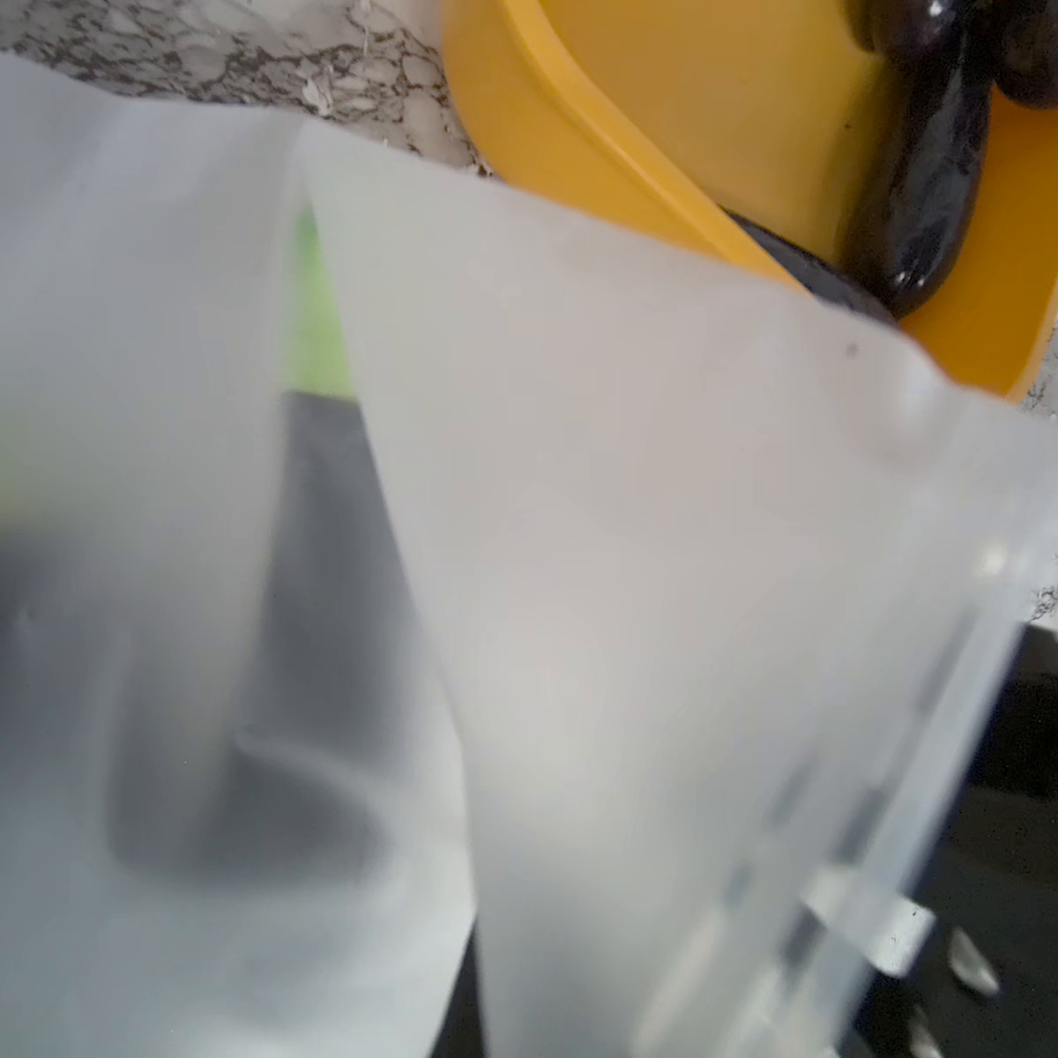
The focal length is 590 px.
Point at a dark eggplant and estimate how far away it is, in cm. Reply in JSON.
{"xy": [910, 222], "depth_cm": 23.7}
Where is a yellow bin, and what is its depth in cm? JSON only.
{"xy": [658, 112], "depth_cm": 22.3}
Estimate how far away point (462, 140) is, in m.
0.195
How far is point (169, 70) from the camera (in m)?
0.161
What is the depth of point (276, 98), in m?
0.173
